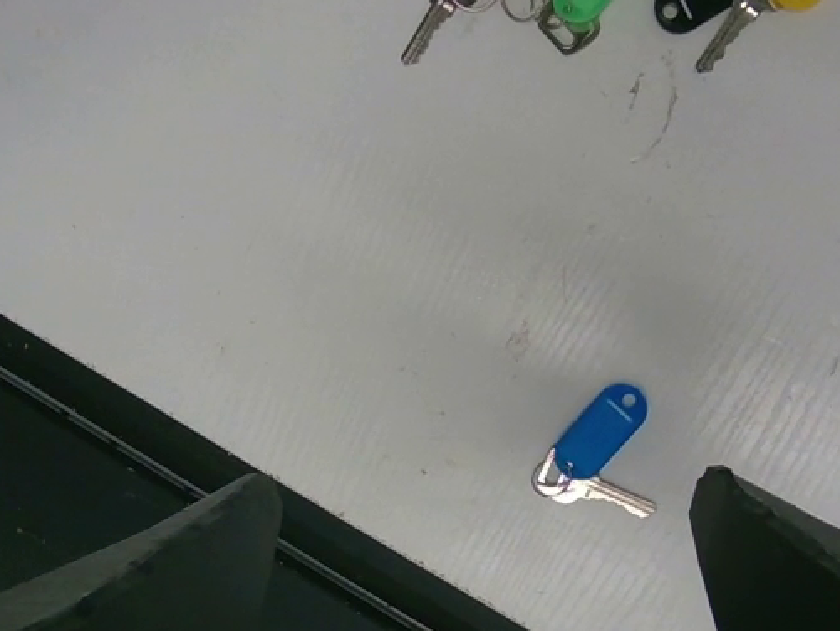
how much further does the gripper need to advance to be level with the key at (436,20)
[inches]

About 9.8 inches, forward only.

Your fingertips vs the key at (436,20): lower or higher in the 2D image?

In the 2D image, the fingertips appear lower than the key at (436,20).

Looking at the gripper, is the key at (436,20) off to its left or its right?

Left!

